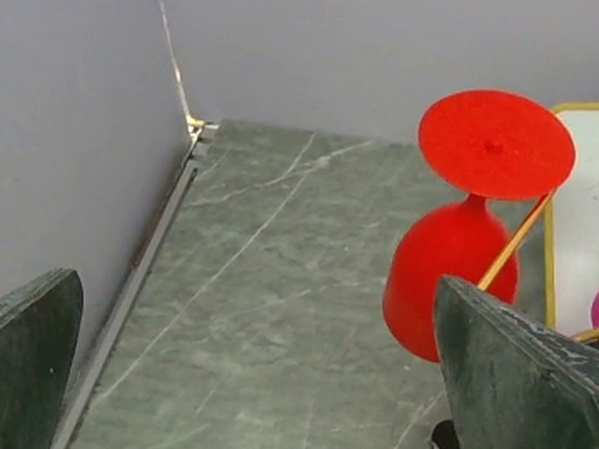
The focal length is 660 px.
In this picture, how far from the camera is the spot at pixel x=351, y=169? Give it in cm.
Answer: 72.0 centimetres.
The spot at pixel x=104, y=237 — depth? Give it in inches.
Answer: 24.3 inches.
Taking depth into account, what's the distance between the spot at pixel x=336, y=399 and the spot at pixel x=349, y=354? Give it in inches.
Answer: 1.7 inches.
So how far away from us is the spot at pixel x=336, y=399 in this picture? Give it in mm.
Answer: 559 millimetres.
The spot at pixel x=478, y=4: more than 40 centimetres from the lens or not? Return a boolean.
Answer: True
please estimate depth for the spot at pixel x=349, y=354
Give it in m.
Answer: 0.585 metres.
